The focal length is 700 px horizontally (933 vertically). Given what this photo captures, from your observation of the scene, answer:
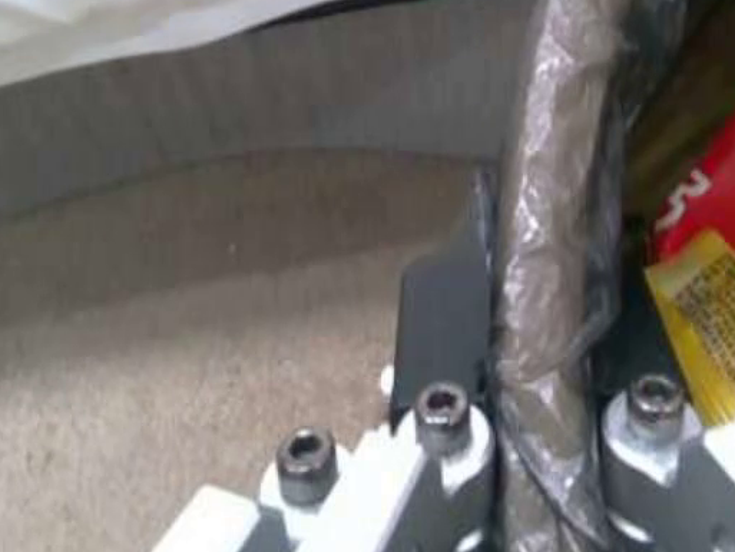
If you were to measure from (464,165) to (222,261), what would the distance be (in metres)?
0.244

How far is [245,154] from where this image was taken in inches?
29.50

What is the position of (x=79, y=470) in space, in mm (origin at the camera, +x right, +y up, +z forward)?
(-236, -119, 617)

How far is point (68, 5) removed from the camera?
410 mm

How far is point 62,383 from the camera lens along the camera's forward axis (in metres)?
0.665

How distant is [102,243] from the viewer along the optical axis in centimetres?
73.7

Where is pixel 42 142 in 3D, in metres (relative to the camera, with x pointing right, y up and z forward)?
(-0.329, 0.104, 0.745)

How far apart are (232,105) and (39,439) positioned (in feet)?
0.913

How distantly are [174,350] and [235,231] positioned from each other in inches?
4.21

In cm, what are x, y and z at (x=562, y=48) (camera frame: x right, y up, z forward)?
(3.3, 2.9, 11.5)

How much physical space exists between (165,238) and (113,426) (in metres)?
0.155

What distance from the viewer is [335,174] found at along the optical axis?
2.348ft

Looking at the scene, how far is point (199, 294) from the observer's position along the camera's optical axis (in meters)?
0.679

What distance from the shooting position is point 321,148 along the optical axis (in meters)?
0.710

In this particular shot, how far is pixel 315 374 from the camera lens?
611mm

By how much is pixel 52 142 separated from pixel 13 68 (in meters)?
0.303

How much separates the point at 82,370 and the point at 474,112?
0.394 meters

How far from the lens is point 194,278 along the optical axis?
0.690 meters
